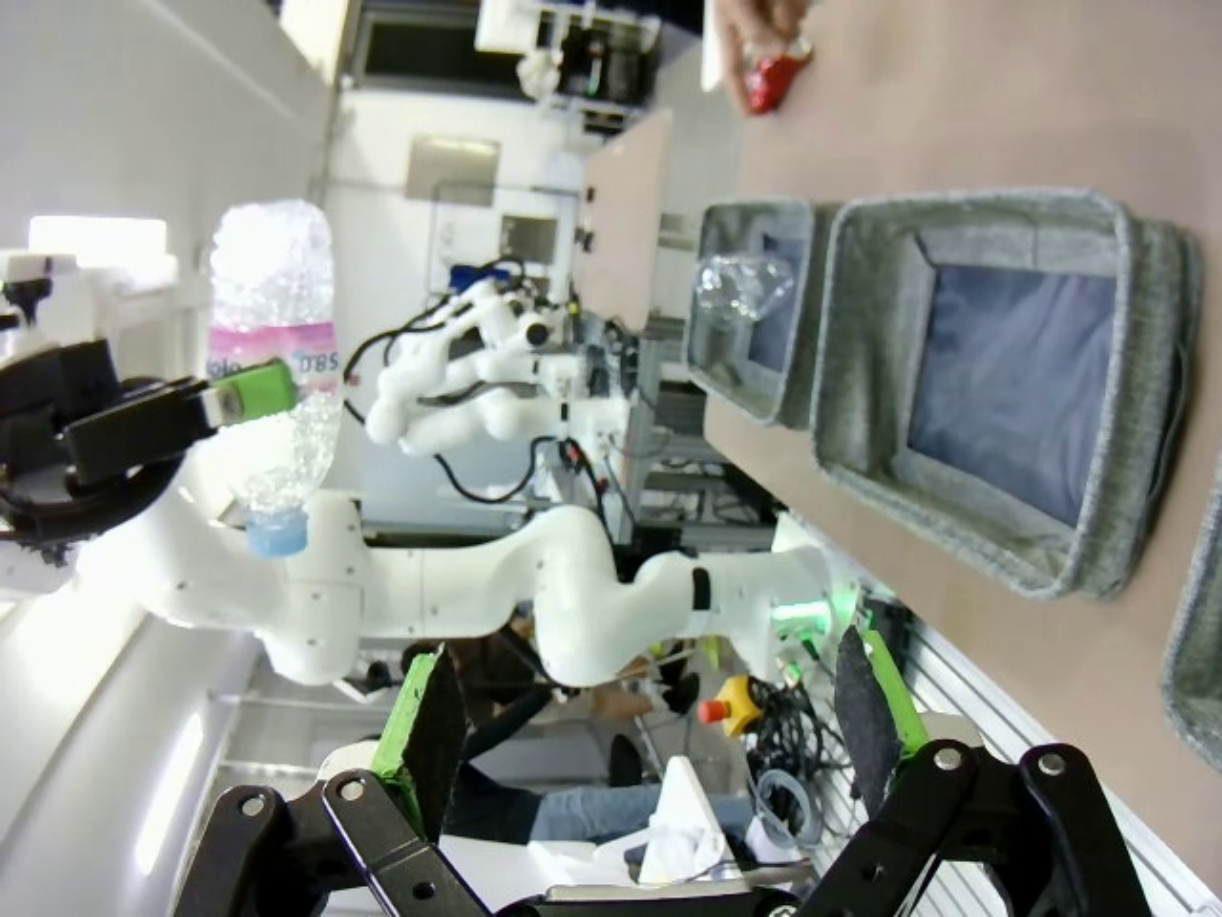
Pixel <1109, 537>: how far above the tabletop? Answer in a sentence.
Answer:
Its height is 4.5 cm.
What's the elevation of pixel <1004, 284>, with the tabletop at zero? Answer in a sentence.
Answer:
It's 0.0 cm up.
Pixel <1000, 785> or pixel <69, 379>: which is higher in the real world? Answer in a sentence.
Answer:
It's pixel <69, 379>.
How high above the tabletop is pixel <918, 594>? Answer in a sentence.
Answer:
It's 0.0 cm up.
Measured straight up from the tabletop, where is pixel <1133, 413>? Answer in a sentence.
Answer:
Its height is 5.3 cm.
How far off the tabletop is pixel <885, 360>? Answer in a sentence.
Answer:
It's 2.6 cm up.
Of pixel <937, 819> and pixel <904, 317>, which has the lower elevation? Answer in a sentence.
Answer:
It's pixel <904, 317>.
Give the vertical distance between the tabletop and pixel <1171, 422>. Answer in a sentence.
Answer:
It's 2.2 cm up.
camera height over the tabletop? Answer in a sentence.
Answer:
The camera is at 37.6 cm.
